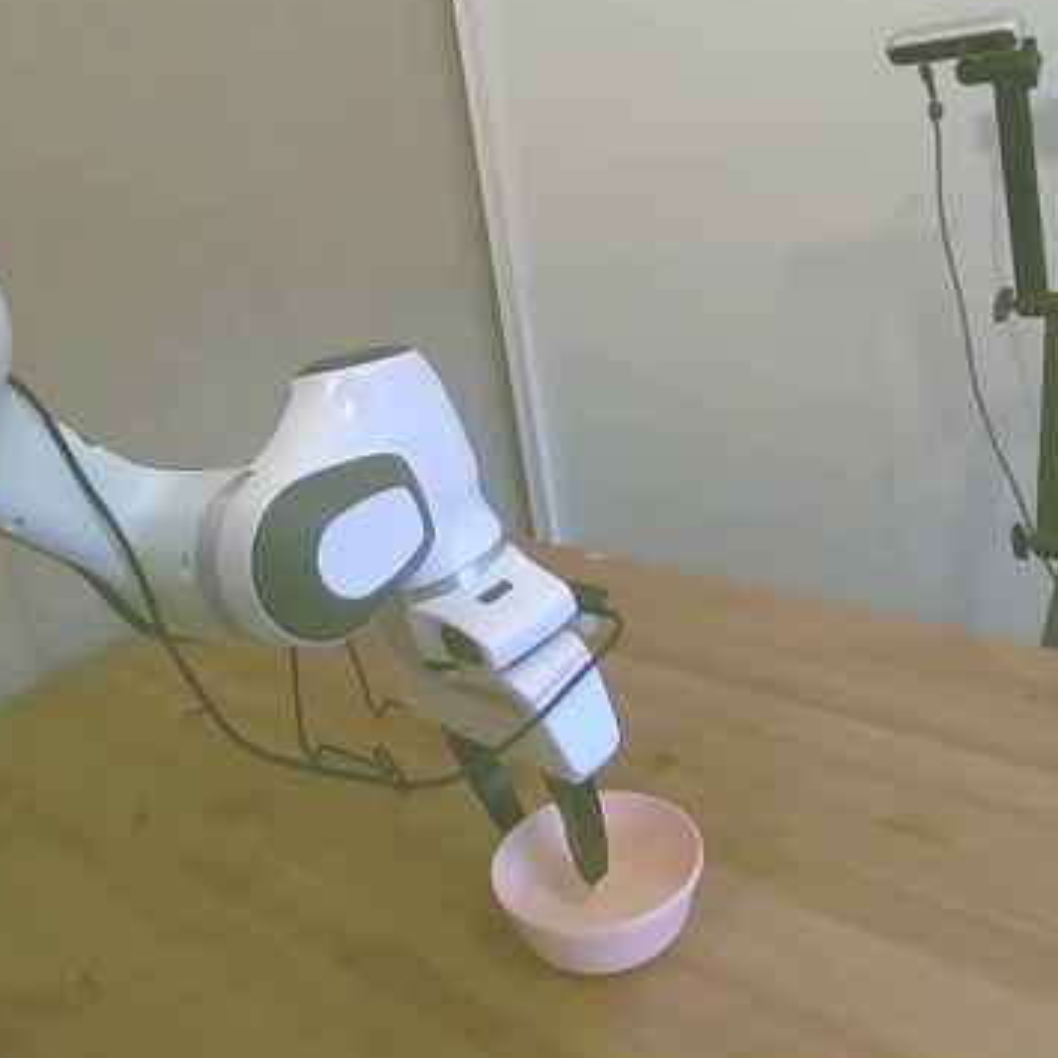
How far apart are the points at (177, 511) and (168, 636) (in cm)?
8.2
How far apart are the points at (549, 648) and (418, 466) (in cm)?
12.3
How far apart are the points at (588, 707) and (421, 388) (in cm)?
19.7
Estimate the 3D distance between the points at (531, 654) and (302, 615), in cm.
13.4
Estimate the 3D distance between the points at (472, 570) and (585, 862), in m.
0.197
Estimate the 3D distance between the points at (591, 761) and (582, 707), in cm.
3.0
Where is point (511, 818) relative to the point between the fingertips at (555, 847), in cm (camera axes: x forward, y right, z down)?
2.7, -3.0, -0.9
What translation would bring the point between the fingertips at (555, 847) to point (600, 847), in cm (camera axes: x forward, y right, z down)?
-4.1, 2.8, -1.6
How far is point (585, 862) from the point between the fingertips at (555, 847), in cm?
5.3
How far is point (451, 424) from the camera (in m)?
0.658
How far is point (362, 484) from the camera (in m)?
0.589
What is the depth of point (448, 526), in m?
0.652
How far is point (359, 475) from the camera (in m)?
0.593
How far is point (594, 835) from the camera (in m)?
0.702
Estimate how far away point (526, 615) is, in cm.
63.4
